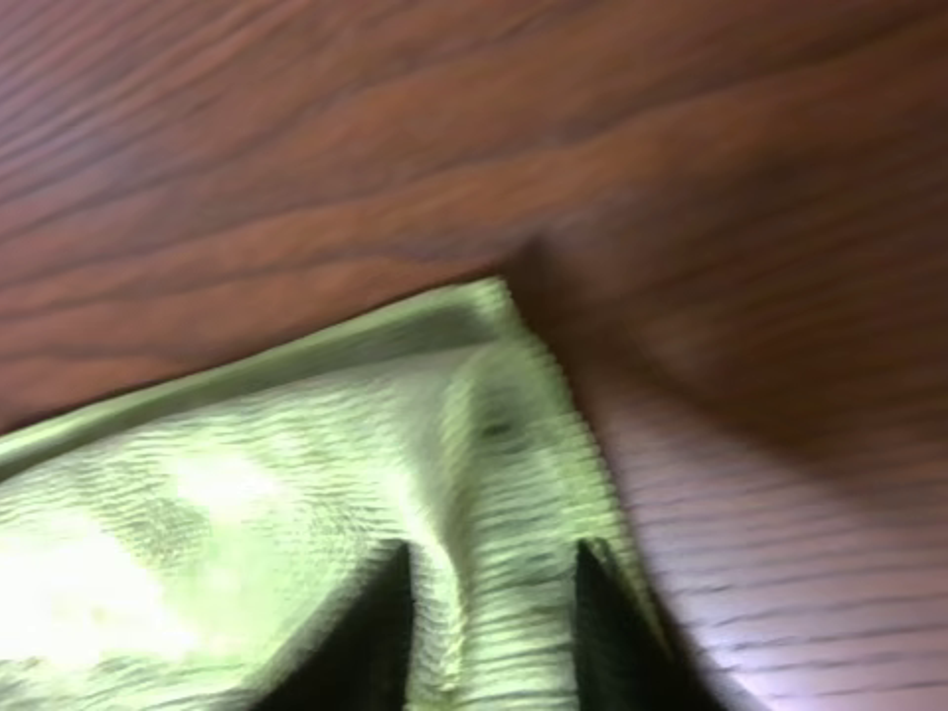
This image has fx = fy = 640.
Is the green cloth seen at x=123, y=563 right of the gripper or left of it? Left.
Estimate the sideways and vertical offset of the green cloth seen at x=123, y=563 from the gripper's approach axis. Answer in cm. 9.5 cm left, 4.8 cm down.
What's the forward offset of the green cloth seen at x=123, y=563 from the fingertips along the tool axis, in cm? Approximately 5.5 cm.
